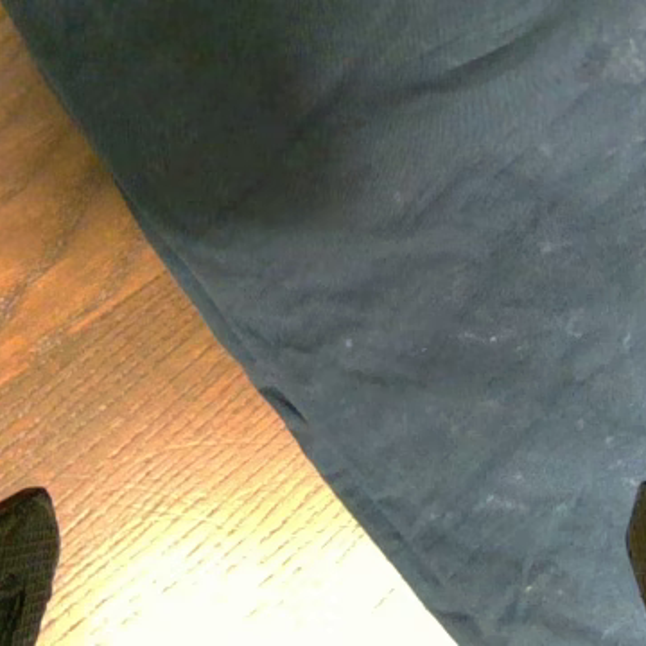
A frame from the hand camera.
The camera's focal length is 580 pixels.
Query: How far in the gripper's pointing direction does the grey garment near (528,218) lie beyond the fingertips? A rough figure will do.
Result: 0.14 meters
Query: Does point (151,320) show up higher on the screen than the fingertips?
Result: yes
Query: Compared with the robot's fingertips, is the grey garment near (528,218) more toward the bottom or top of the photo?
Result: top
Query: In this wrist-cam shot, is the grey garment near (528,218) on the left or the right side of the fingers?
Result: right
